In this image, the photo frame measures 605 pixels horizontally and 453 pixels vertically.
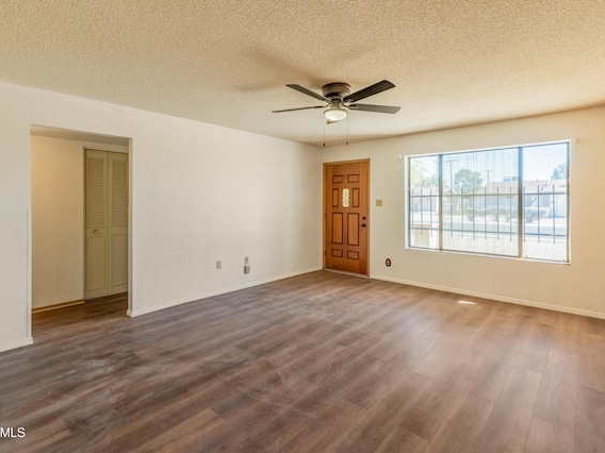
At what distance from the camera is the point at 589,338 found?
3.37m

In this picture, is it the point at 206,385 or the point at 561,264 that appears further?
the point at 561,264

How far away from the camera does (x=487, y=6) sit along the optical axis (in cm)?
196

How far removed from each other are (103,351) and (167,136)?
2.60 m

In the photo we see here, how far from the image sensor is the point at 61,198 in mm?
4299

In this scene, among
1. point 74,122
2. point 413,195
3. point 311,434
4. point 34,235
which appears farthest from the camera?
point 413,195

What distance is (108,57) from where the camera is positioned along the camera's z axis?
2.50 meters

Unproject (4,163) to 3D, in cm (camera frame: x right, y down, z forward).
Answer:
(-275, -58, 291)

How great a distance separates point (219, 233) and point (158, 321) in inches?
61.8

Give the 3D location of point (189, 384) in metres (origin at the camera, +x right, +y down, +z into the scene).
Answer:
(-0.85, 1.18, 2.42)

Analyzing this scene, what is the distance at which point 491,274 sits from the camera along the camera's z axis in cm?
473

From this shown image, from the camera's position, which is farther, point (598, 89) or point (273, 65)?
point (598, 89)

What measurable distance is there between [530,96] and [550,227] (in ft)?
5.95

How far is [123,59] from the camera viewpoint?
2523 millimetres

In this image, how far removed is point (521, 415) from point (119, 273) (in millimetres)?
5162

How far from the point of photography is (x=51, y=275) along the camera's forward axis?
4233mm

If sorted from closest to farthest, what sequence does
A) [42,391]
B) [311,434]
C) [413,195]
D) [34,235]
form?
[311,434], [42,391], [34,235], [413,195]

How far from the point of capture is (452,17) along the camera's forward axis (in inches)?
81.1

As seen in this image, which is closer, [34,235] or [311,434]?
[311,434]

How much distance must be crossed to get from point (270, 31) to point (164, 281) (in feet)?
10.6

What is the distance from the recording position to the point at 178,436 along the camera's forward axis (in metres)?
1.86

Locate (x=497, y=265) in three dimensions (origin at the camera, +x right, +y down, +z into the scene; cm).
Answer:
(272, 54, 467)

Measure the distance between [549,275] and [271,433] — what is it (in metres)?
4.14
